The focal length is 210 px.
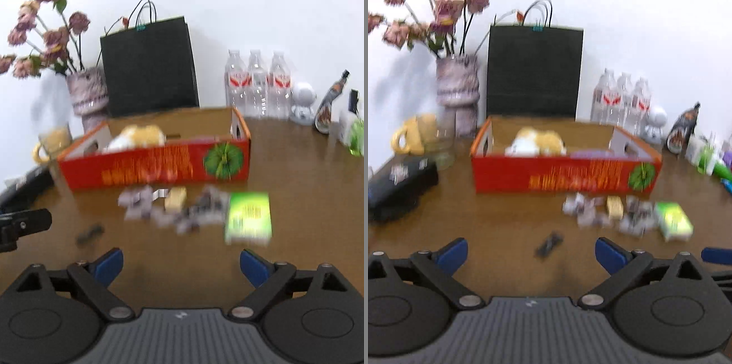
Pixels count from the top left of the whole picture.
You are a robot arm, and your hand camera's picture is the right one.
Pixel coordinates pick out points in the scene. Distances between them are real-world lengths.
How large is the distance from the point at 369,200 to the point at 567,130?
1.503ft

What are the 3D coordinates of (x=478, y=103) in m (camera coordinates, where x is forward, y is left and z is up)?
(0.621, 0.228, 0.257)

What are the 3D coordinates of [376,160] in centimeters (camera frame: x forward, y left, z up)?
(67.2, 74.1, 10.0)

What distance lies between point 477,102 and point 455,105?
0.107m

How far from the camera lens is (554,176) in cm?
32.7

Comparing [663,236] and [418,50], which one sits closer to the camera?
[663,236]

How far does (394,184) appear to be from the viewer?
0.824 feet

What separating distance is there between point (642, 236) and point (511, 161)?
0.222 m

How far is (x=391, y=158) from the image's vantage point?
1.365ft

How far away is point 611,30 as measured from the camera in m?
0.546

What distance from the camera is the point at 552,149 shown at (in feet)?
1.439

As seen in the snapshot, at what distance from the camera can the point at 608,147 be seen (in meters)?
0.563

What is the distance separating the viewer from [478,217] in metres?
0.281

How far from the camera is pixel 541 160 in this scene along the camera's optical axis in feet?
1.012

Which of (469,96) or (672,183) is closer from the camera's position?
(672,183)

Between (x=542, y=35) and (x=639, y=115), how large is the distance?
431 mm

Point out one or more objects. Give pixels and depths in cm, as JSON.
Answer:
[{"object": "vase", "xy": [458, 92], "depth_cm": 50.7}, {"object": "worktop", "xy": [506, 213], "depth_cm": 29.6}]

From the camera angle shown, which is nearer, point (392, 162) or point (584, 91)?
point (392, 162)
